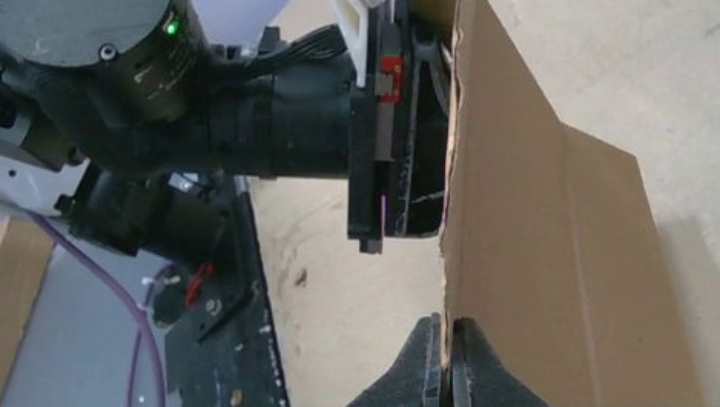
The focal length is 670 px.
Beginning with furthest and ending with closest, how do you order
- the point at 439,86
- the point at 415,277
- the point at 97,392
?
the point at 97,392, the point at 415,277, the point at 439,86

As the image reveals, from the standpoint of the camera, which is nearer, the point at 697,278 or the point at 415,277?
the point at 697,278

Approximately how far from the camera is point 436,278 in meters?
0.43

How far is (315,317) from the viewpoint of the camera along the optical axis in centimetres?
50.6

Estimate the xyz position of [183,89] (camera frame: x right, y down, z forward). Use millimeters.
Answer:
(-60, -40, 242)

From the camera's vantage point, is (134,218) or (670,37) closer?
(670,37)

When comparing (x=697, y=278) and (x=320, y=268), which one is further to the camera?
(x=320, y=268)

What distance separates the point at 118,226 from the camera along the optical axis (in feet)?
1.84

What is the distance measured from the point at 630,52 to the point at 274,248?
335 mm

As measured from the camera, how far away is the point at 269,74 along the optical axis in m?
0.27

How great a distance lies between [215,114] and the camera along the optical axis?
0.887ft

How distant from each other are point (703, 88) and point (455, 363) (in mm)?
297

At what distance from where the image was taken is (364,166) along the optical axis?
0.880 feet

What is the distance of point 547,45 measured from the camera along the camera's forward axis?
0.44 m

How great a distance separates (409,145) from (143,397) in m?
0.46

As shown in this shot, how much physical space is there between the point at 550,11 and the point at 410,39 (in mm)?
244

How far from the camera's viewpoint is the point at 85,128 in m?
0.24

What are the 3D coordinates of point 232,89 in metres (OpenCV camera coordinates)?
(-0.049, -0.045, 0.271)

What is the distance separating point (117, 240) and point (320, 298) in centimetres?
17.7

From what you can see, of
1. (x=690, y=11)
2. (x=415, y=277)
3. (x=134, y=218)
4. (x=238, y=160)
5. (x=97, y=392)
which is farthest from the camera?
(x=97, y=392)

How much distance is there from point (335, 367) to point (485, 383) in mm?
382

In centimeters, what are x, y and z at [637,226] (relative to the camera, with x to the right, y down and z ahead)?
(13.2, 1.1, 30.2)

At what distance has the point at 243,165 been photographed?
11.14 inches
